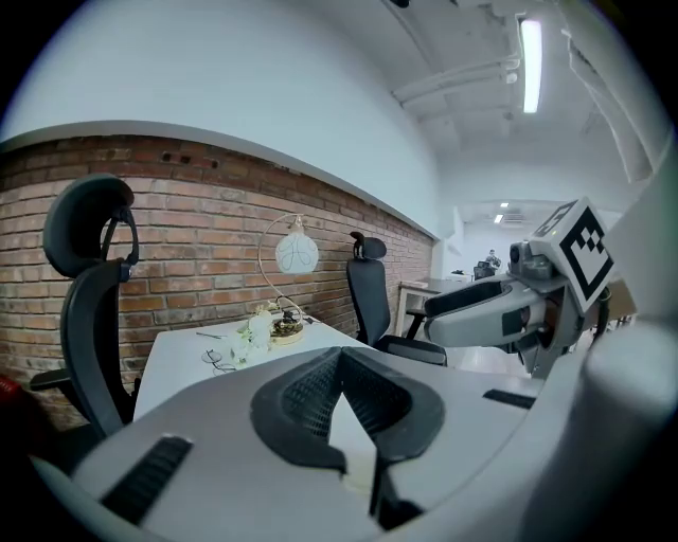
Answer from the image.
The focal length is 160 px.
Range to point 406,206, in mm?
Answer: Point 406,206 sits about 1344 mm away.
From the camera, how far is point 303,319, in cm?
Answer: It's 63.4 cm away.
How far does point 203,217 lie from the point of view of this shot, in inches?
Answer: Its depth is about 18.8 in.
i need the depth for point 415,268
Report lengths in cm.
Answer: It's roughly 201.8 cm from the lens.
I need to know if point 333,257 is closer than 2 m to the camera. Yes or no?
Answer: yes
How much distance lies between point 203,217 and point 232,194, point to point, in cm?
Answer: Close to 14.7 cm.
